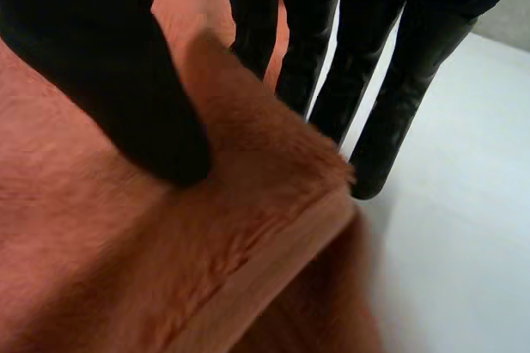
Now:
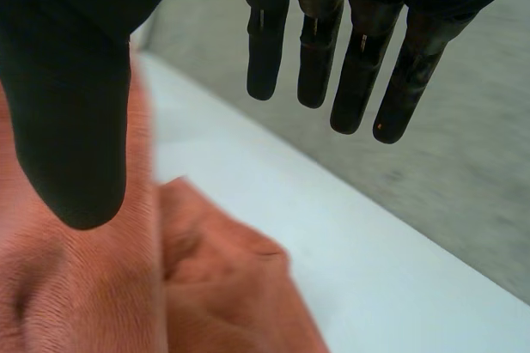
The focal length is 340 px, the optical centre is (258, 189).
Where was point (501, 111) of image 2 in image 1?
out of view
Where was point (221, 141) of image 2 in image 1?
out of view
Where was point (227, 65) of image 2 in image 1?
out of view
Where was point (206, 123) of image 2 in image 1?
out of view
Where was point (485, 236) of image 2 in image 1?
out of view
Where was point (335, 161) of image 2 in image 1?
out of view
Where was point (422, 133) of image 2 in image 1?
out of view
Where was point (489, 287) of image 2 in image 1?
out of view
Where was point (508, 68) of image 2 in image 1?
out of view
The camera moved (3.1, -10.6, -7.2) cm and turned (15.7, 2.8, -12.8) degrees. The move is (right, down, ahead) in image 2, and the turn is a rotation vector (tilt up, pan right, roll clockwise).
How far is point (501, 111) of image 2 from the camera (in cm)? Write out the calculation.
Same point in image 1: out of view, so can't triangulate
Estimated depth ~ 58.4 cm
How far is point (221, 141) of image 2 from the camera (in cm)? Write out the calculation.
Same point in image 1: out of view, so can't triangulate
Estimated depth ~ 64.3 cm
